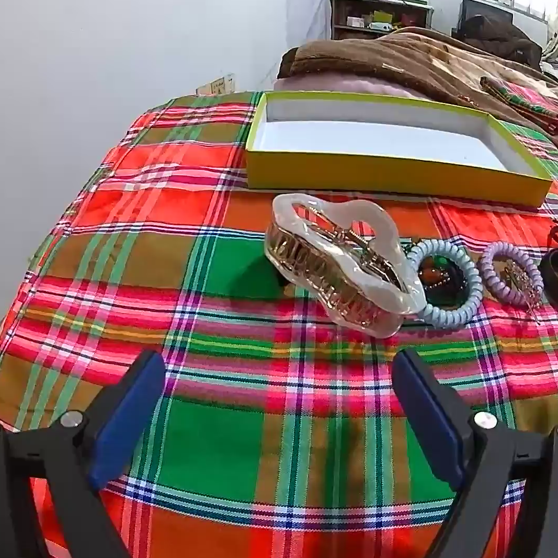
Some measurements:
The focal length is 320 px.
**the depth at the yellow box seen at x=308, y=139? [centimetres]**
30.2cm

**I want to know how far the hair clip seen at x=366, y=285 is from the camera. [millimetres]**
136mm

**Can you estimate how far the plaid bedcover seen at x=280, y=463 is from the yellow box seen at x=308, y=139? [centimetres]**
28.0cm

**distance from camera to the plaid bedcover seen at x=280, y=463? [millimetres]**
117mm

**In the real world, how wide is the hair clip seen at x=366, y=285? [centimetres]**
5.7cm

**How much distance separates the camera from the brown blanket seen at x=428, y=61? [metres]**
0.597m

